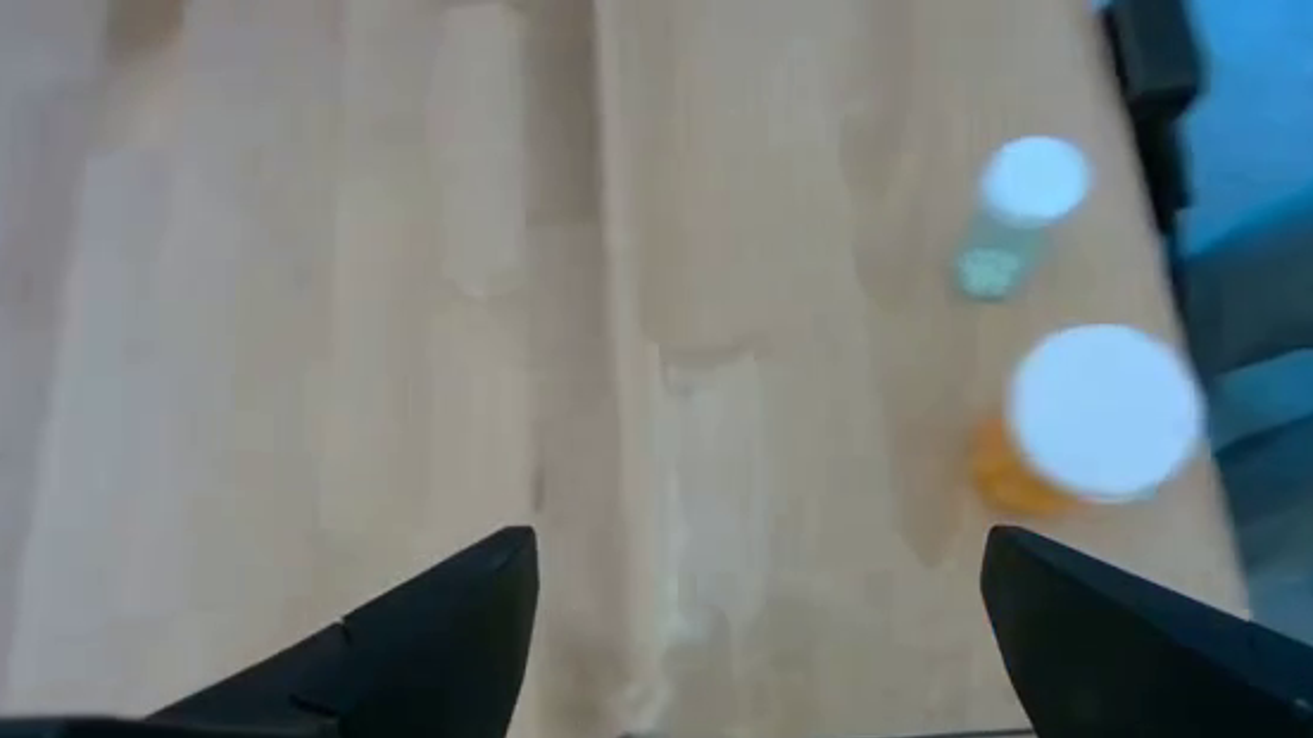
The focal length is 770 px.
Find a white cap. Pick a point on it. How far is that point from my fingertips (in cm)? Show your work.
Where the fingertips would meet: at (756, 571), depth ≈ 11.0 cm
White cap: at (1102, 393), depth ≈ 19.4 cm
Ahead = object depth − fingertip depth = 19.4 − 11.0 = 8.4 cm
Right of the fingertips ≈ 9.6 cm
Down from the fingertips ≈ -3.0 cm
Total distance = √(ahead² + right² + down²) = √(8.4² + 9.6² + (-3.0)²) = 13.1 cm
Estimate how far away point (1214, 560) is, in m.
0.24
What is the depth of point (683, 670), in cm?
25.6
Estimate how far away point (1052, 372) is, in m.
0.20
